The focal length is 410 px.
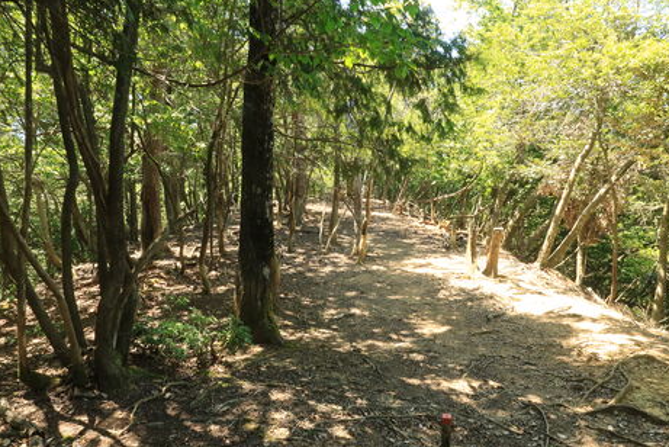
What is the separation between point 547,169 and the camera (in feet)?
41.8

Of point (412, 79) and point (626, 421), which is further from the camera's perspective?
point (412, 79)

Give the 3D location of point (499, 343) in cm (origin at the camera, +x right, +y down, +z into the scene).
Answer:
(290, 212, 702)

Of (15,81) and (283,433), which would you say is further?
(15,81)

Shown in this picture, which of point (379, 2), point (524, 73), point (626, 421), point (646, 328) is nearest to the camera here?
point (379, 2)

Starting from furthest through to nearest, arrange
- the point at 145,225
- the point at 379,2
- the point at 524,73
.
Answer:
the point at 524,73 → the point at 145,225 → the point at 379,2

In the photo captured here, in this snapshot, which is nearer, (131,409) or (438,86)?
(131,409)

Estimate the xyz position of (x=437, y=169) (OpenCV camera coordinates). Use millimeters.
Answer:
(4799, -2457, 19319)

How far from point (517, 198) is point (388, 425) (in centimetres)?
1859

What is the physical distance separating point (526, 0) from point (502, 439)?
17.2 metres

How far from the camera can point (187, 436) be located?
4040 mm

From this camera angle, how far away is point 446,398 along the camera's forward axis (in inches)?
205

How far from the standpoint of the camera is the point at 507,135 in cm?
1234

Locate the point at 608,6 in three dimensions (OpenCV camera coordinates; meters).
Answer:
(6.75, -5.28, 10.52)

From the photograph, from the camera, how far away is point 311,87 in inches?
204

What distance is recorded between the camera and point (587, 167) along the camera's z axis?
491 inches

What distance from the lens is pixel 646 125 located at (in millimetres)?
8184

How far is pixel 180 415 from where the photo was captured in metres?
4.41

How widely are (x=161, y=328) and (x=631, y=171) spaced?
41.8 ft

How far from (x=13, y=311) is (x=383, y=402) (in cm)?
810

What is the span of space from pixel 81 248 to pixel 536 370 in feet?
51.2

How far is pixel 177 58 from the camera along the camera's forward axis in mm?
7641

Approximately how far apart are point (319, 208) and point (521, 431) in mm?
20360
